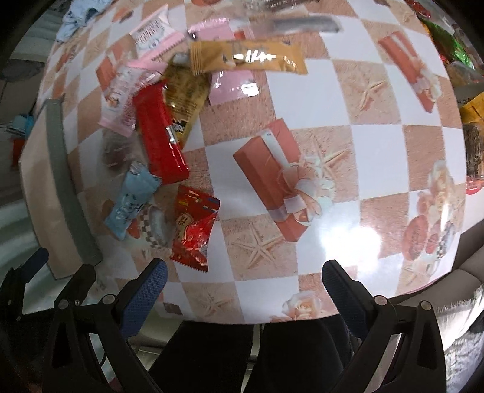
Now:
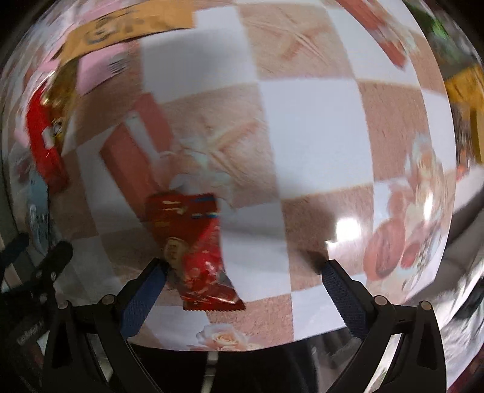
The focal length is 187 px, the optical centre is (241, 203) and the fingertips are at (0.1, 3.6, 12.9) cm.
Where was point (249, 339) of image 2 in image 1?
[322, 306]
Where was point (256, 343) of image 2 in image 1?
[325, 310]
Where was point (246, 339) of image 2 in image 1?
[320, 306]
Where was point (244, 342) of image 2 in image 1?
[318, 309]
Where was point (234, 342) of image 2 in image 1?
[310, 309]
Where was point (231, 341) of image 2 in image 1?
[309, 308]
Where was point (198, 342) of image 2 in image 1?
[281, 312]
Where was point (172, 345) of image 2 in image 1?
[255, 317]
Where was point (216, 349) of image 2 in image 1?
[293, 318]
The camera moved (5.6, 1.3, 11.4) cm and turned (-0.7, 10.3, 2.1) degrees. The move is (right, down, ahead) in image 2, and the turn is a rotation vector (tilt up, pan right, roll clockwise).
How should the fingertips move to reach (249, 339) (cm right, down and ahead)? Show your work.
Same point in image 1: (322, 306)
Lens distortion: too large to triangulate
Depth ≈ 13.6 cm
Right of the camera ≈ 0.7 cm
Down from the camera ≈ 12.4 cm
Offset = (right, down, depth) - fingertips = (0.7, 12.4, 13.6) - (0.1, 3.6, 12.9) = (0.6, 8.8, 0.7) cm
Between the fingers? no
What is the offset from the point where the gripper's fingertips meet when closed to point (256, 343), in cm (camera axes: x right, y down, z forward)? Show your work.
Same point in image 1: (325, 310)
Lens distortion: too large to triangulate
Depth ≈ 13.9 cm
Right of the camera ≈ 1.4 cm
Down from the camera ≈ 13.2 cm
Offset = (right, down, depth) - fingertips = (1.4, 13.2, 13.9) - (0.1, 3.6, 12.9) = (1.3, 9.6, 1.0) cm
Between the fingers? no
